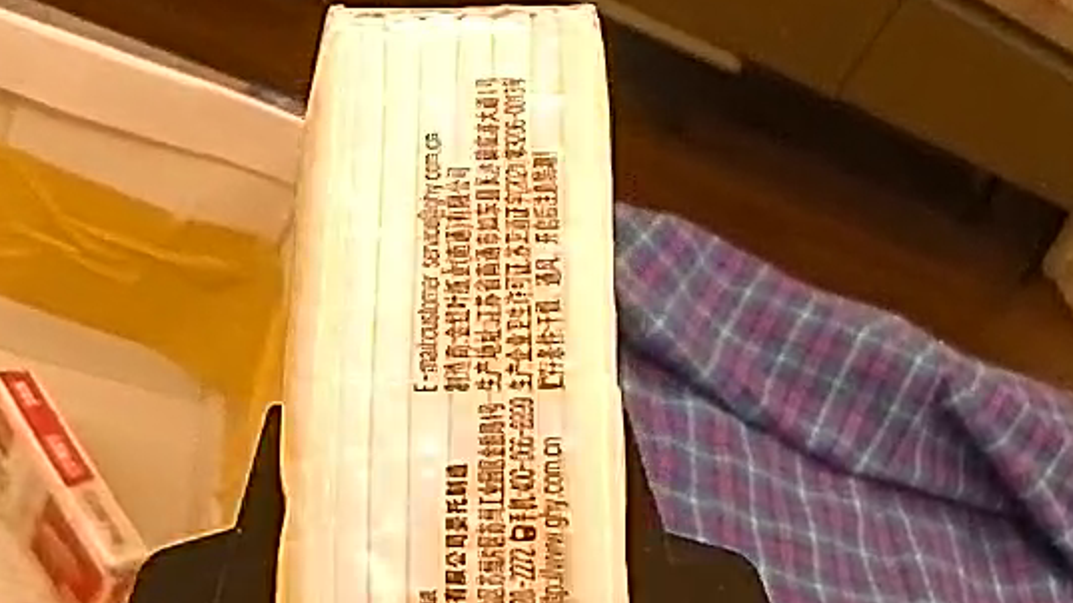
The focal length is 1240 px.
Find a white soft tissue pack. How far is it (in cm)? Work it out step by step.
Pixel: (456, 404)
Opposite edges: (285, 487), (624, 479)
Apparent size = √((624 - 285)² + (487 - 479)²) = 339 px
True size ≈ 2.4 cm
Distance = focal length · true size / apparent size = 1240 · 2.4 / 339 = 8.8 cm
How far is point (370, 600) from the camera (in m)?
0.079
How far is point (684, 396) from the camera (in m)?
0.514
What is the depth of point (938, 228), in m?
1.898
